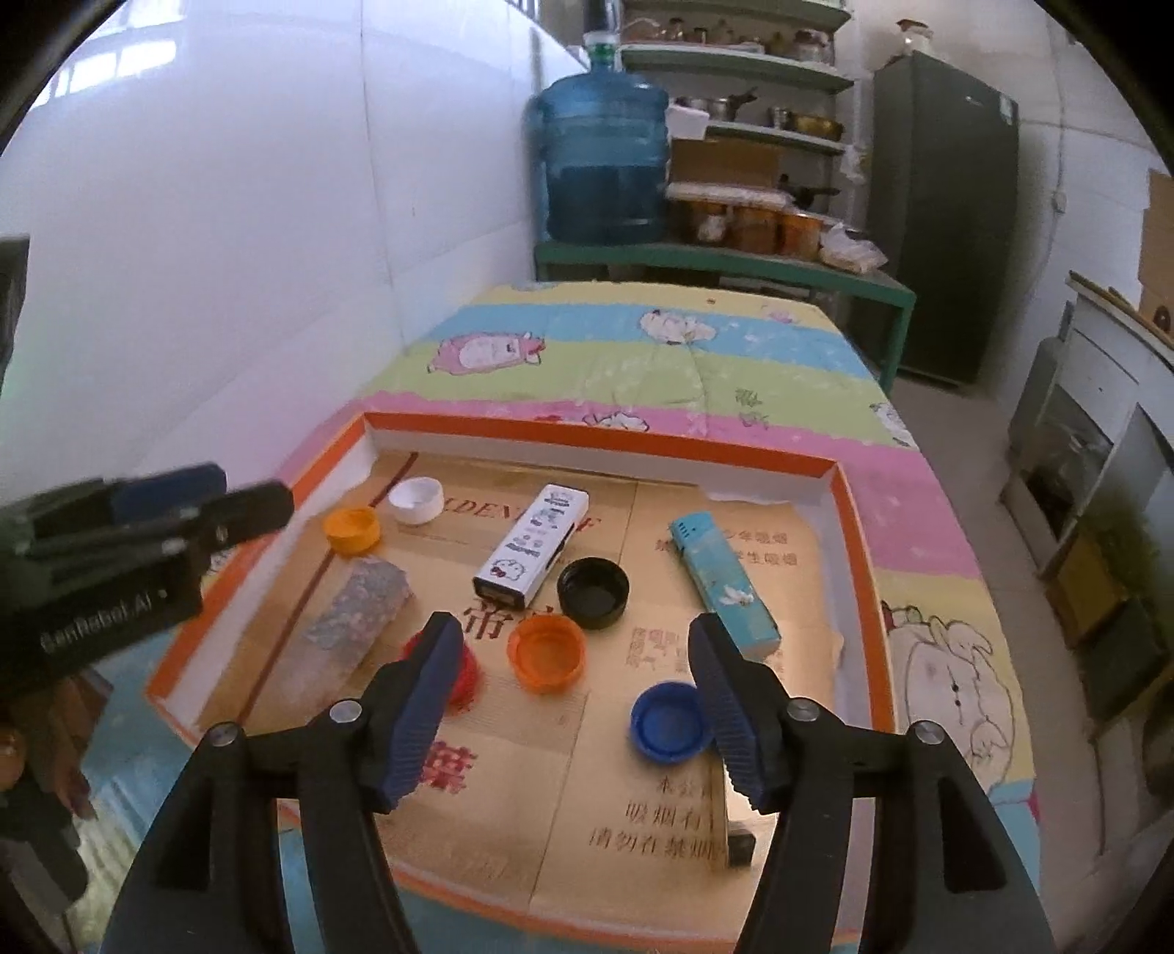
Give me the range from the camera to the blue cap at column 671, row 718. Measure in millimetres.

148

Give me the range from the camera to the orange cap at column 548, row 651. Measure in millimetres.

171

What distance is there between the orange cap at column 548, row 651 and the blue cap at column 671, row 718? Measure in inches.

2.2

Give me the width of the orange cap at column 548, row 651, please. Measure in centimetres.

3.0

